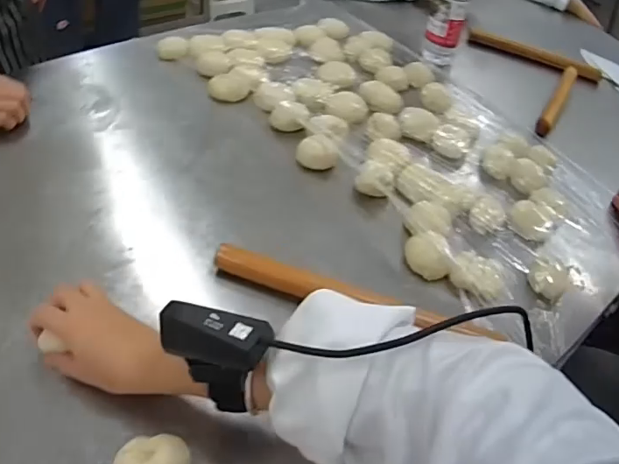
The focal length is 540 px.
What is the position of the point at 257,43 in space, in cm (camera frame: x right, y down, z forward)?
(-7.6, -30.5, 83.5)

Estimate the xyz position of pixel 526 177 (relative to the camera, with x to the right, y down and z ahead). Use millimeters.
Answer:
(292, -66, 667)

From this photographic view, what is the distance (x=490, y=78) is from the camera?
45.36 inches

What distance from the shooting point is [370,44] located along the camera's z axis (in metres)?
0.862

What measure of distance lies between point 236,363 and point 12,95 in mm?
511

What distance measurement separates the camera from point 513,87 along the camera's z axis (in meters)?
1.139

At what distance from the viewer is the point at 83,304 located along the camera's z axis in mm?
411

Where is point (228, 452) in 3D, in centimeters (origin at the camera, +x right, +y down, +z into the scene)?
(-5.6, 17.4, 39.3)

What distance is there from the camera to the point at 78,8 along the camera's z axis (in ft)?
5.423

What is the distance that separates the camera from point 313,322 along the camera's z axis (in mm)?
337

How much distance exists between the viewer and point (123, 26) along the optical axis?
1781mm

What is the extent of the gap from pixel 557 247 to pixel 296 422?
0.424 metres

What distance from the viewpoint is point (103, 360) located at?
0.371 meters

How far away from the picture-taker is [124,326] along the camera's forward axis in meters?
0.394
